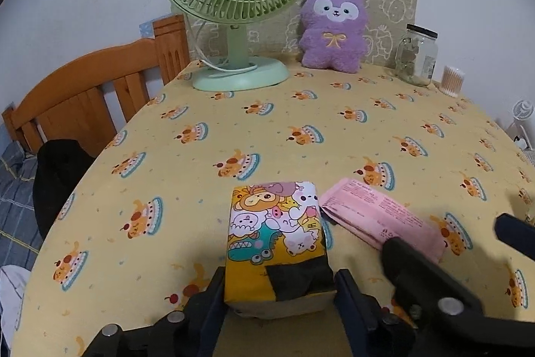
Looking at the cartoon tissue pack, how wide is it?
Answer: 50 millimetres
